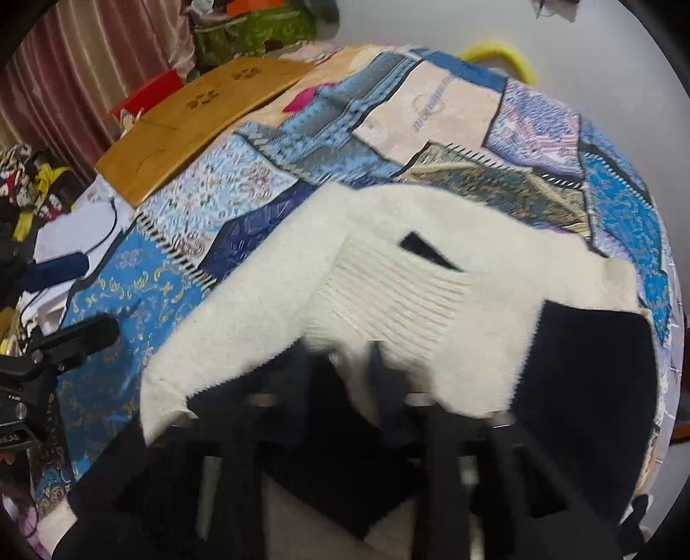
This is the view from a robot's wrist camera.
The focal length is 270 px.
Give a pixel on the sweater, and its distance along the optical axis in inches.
[388, 293], 4.8 inches

